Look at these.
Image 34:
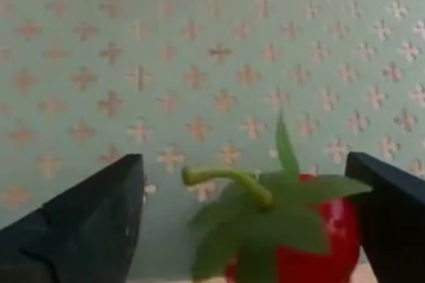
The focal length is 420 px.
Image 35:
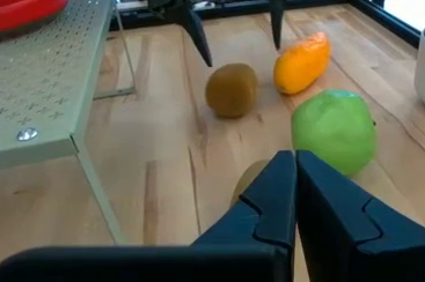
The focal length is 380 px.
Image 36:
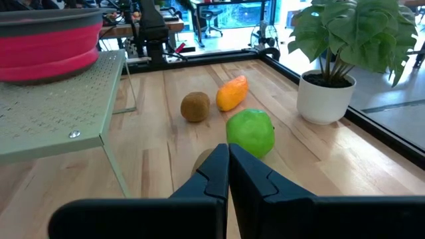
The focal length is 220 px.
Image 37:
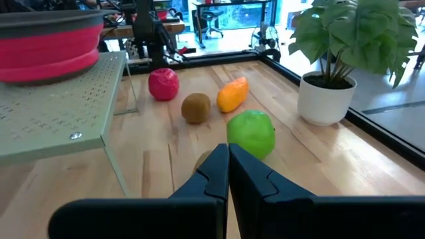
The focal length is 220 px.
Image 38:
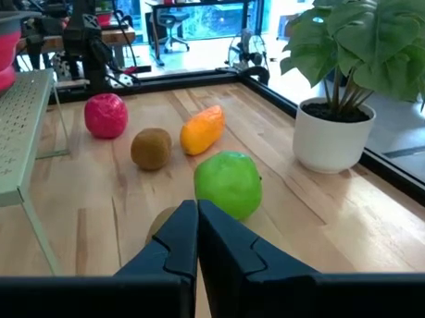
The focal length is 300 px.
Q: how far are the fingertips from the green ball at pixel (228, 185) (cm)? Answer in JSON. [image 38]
{"value_cm": 20.4}
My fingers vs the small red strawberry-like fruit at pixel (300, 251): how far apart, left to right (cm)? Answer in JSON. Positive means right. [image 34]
{"right_cm": 0.7}
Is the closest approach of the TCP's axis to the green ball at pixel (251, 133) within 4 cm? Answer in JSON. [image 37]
{"value": false}
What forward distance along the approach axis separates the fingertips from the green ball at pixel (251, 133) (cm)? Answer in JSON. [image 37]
{"value_cm": 18.6}
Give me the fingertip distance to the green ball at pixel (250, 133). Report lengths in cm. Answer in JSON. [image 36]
{"value_cm": 20.4}
